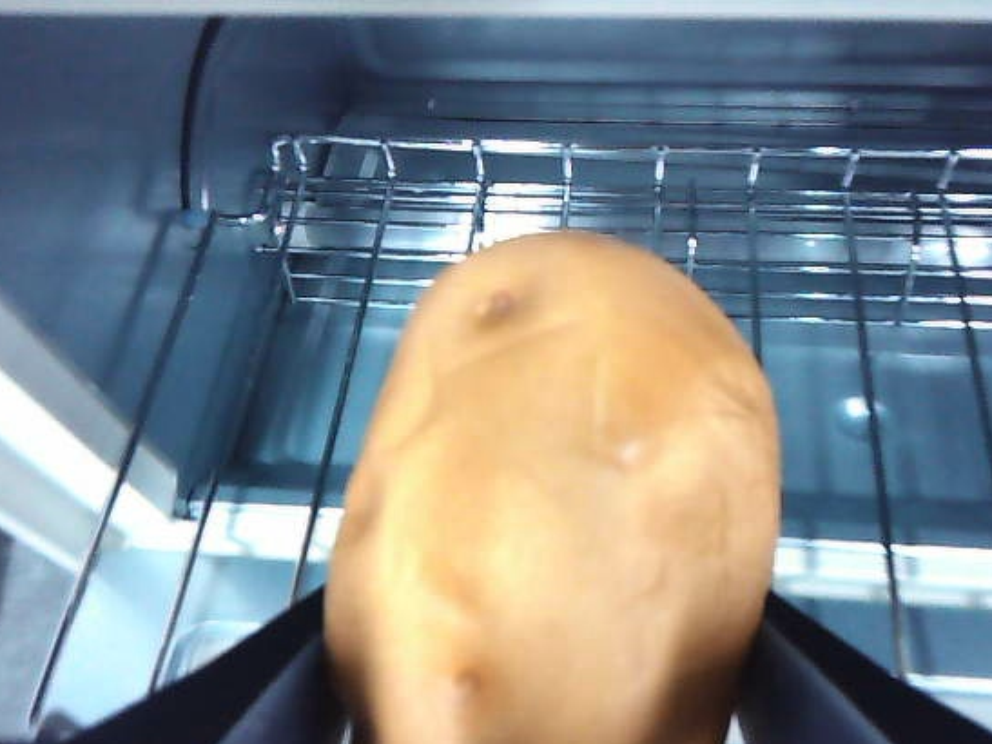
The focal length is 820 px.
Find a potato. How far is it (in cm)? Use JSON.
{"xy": [557, 545], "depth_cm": 8.2}
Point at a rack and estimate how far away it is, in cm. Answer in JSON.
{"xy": [904, 254], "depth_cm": 26.2}
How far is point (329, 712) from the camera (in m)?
0.109
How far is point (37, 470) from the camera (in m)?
0.169
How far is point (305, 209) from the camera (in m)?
0.270
